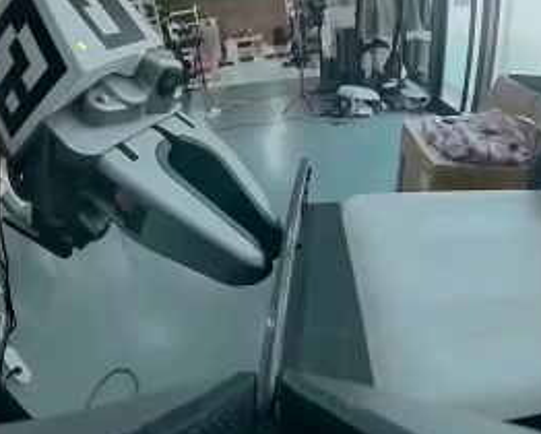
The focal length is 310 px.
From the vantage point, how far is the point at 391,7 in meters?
2.432

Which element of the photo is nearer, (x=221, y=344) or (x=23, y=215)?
(x=23, y=215)

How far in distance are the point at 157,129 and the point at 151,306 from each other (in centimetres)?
123.6

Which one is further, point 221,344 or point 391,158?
point 391,158

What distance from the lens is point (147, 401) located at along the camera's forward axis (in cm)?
7.4

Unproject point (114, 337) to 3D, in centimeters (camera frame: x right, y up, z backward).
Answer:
(-62.6, -48.5, -112.4)

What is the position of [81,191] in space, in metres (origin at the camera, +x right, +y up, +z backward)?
(-0.095, 0.013, -0.142)

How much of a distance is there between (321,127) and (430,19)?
1.460 metres

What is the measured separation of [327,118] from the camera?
114.46 inches

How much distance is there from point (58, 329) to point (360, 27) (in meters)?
3.459

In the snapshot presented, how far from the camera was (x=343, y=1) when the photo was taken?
3.423 metres

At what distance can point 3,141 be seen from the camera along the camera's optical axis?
126 mm

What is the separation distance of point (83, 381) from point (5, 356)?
43.2cm

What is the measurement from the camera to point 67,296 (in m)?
1.325

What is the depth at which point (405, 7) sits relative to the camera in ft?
7.860

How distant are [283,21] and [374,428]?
475.8cm

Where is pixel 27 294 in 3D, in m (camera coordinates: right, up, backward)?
(-1.261, -0.400, -1.350)

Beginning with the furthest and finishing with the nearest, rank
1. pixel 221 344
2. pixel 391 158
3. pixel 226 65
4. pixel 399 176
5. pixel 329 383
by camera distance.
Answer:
pixel 226 65 > pixel 391 158 > pixel 399 176 > pixel 221 344 > pixel 329 383

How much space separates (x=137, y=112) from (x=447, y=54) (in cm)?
313.6

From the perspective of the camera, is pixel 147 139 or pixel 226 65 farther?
pixel 226 65

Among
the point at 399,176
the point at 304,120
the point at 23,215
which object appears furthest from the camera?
the point at 304,120

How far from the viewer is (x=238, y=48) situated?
401.8cm

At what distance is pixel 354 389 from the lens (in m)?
0.084
